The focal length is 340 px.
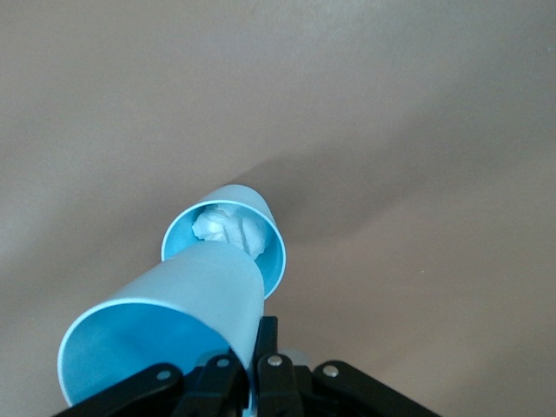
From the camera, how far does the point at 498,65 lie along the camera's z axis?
244 millimetres

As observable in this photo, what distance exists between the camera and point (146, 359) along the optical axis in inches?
6.29

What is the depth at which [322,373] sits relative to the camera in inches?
4.23

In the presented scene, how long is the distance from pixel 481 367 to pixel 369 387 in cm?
30.7

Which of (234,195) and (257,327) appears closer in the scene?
(257,327)

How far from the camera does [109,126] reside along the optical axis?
25.0cm

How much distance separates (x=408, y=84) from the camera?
0.247 m

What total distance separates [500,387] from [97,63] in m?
0.466

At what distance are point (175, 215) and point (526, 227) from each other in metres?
0.297

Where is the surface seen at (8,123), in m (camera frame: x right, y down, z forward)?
(-0.201, -0.064, 0.247)

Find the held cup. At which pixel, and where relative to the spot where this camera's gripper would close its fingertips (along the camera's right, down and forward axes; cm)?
[165,322], offset (-5.0, 0.0, 1.4)

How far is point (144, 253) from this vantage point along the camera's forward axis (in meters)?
0.282

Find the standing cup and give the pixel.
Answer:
(228,237)

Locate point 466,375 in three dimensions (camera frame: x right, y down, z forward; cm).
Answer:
(18.8, 16.7, 33.5)

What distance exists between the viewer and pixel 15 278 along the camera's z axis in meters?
0.285

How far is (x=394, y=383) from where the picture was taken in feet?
1.088

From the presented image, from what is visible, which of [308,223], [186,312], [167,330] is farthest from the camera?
[308,223]

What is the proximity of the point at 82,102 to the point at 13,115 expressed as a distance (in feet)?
0.172

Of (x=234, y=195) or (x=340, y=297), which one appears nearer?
(x=234, y=195)
